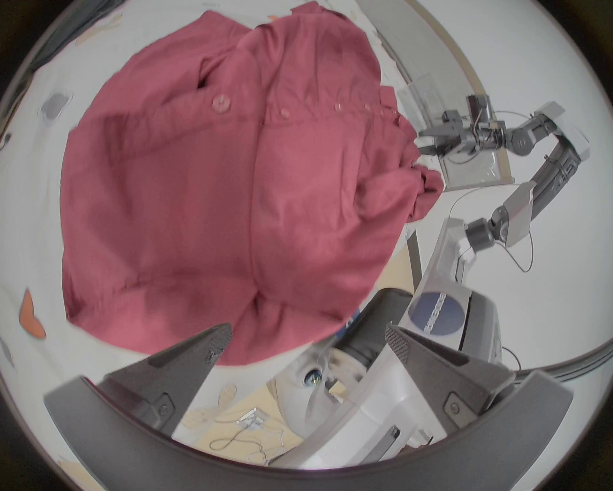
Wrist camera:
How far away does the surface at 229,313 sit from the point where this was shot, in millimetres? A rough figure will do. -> Estimated at 110 mm.
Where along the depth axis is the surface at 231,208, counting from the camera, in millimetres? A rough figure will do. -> Roughly 114 mm from the viewpoint.
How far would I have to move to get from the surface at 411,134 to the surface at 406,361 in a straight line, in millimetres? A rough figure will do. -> My estimate is 469 mm.
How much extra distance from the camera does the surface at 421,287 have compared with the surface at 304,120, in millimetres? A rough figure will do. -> 67 mm more distance.
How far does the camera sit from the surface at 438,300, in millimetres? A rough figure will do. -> Somewhere near 190 mm.
